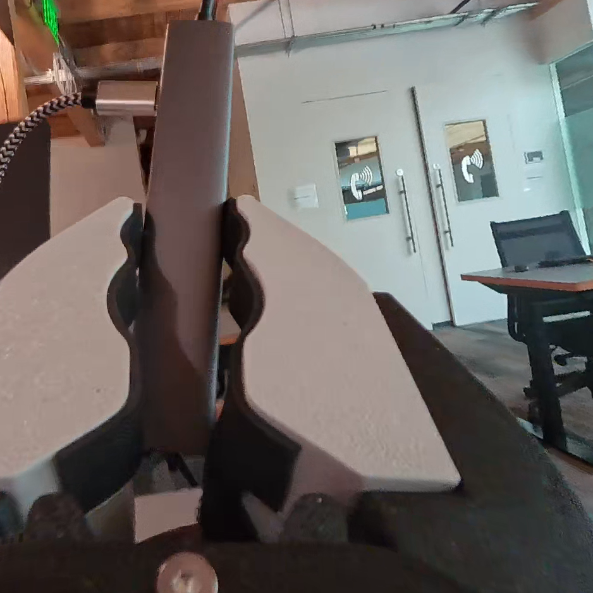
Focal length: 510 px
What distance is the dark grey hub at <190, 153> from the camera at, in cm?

13.0

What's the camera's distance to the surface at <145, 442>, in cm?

11.7

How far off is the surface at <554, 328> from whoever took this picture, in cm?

290.7

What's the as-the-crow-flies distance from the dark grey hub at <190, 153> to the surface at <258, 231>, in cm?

3.6

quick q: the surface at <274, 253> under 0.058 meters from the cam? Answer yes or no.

No

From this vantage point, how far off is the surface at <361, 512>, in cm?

7.0

